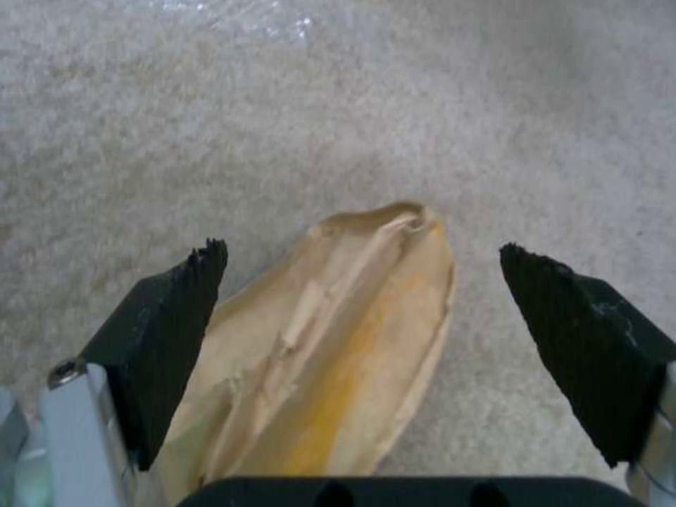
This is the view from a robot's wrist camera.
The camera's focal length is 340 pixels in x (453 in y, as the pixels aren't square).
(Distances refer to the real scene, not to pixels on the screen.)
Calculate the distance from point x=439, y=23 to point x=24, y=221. ~14.6 in
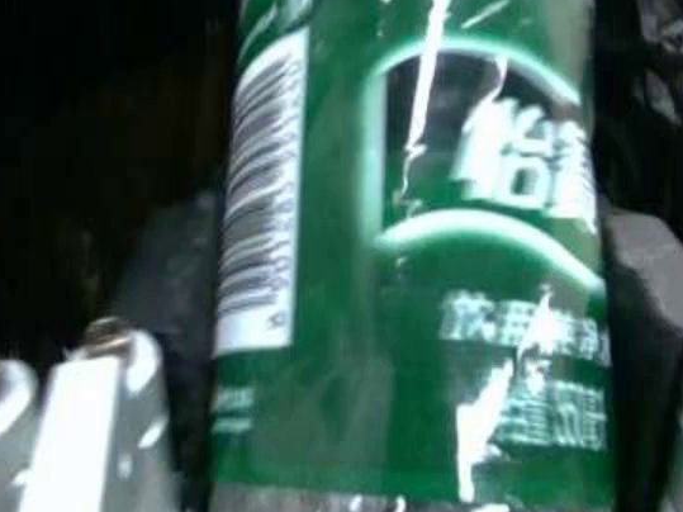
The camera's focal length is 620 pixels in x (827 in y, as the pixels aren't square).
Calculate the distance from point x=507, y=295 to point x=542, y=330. ~0.3 in
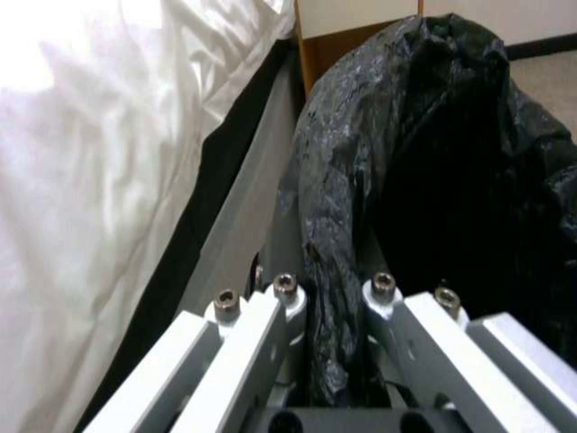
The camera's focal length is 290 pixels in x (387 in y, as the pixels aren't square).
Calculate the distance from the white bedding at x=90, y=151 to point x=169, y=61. ~6.5 in
